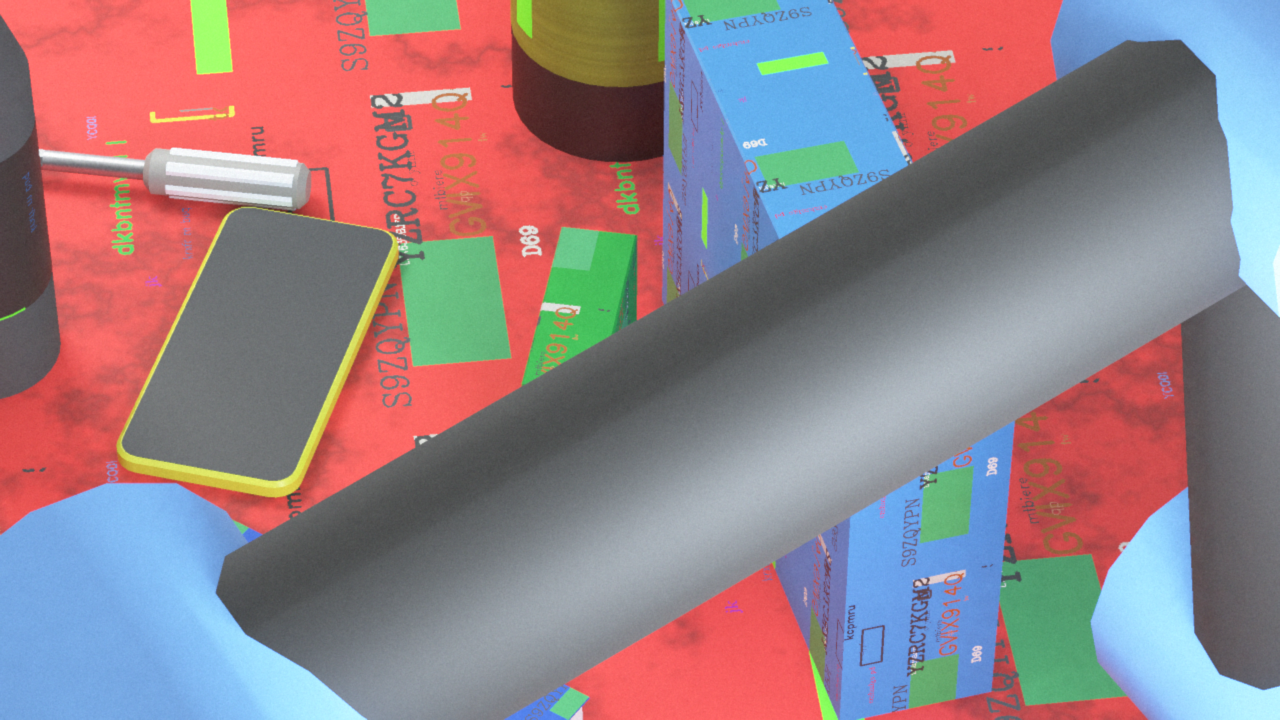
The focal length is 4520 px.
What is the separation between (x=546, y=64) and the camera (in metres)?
1.814

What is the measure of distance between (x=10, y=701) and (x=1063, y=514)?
26.27 inches

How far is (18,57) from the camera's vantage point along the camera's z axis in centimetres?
165.3

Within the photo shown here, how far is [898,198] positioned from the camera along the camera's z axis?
1.146 metres

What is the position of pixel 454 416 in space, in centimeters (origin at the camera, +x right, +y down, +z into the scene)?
(-7.1, 2.2, 172.8)

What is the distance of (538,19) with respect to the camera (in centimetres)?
180.2

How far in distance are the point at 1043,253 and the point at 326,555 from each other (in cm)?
19.5

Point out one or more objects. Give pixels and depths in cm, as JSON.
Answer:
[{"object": "screwdriver", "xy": [199, 175], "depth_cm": 180.3}]

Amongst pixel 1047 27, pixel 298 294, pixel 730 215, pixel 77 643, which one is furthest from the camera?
pixel 1047 27

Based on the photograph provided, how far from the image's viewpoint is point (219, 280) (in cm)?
177.1

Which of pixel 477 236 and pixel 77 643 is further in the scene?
pixel 477 236

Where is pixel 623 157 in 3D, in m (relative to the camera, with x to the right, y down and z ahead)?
(-0.007, -0.082, 1.834)

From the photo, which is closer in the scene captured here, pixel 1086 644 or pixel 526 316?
pixel 1086 644

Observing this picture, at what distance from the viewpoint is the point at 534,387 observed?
1.138 meters

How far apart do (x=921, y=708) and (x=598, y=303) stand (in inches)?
7.59

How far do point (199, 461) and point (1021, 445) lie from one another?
311 mm

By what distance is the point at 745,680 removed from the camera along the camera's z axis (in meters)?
1.630

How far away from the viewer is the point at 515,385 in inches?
68.52
